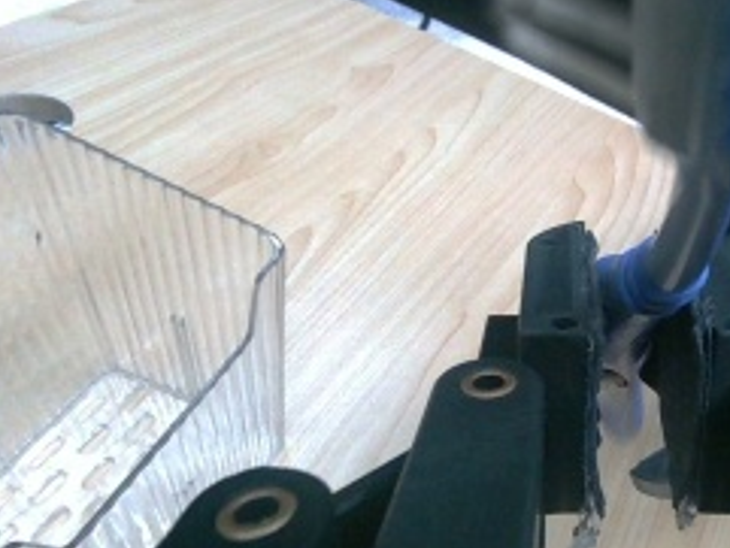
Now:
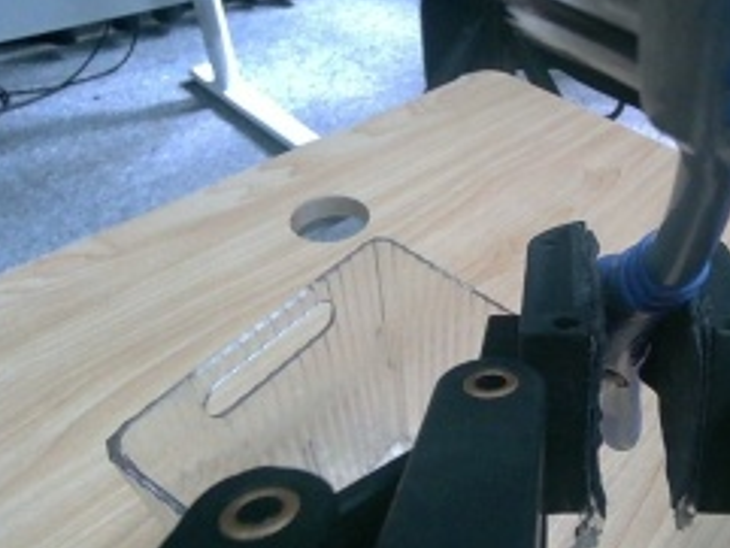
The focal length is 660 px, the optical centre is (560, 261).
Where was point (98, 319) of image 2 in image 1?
out of view
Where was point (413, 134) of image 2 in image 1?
[137, 23]
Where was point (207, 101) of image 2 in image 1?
out of view
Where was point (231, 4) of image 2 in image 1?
out of view
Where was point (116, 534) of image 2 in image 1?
out of view
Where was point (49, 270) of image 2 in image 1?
out of view
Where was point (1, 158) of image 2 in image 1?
out of view
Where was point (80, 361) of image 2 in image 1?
out of view
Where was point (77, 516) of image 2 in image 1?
out of view
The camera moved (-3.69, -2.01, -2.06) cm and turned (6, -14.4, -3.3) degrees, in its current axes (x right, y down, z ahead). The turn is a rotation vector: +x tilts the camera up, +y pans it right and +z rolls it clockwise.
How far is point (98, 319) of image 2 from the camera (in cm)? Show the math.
Same point in image 1: out of view, so can't triangulate
Depth ≈ 35.0 cm
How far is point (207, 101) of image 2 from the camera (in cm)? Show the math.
Same point in image 1: out of view, so can't triangulate
Depth ≈ 172.9 cm
